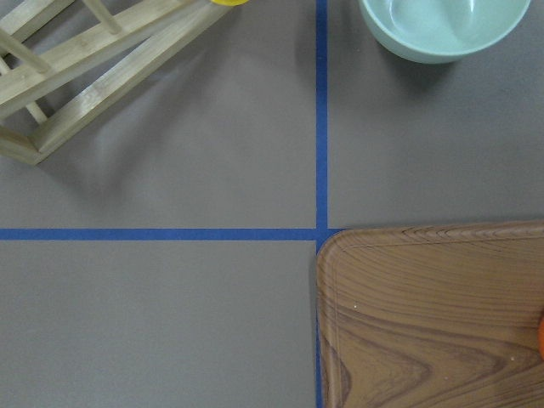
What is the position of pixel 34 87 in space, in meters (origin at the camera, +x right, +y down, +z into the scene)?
(-0.163, -0.082, 0.271)

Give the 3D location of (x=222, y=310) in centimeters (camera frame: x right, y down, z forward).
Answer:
(-4.2, 8.9, 33.5)

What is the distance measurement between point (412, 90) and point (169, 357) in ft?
1.019

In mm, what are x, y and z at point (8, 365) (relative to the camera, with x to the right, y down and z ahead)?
(-226, 136, 336)

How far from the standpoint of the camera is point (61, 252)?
343 millimetres

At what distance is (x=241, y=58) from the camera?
35.4cm

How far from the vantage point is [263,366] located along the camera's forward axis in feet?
1.085

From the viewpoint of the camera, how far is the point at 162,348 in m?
0.334

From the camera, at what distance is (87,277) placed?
0.341 metres

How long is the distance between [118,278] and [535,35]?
423 millimetres

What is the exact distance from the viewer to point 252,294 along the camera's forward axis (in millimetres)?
336

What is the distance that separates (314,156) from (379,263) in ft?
0.344

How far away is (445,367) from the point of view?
0.313 metres

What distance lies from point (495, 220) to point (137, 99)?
0.329 metres

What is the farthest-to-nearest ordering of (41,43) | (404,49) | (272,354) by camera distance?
1. (41,43)
2. (272,354)
3. (404,49)

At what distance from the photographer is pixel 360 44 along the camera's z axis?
1.152 feet

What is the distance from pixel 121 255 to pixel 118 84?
147 millimetres

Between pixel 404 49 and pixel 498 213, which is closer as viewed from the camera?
pixel 404 49

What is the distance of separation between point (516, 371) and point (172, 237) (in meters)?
0.300

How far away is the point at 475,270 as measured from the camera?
320 mm

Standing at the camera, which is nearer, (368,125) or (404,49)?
(404,49)

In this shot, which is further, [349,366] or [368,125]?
[368,125]

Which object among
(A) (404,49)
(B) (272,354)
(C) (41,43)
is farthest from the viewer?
(C) (41,43)
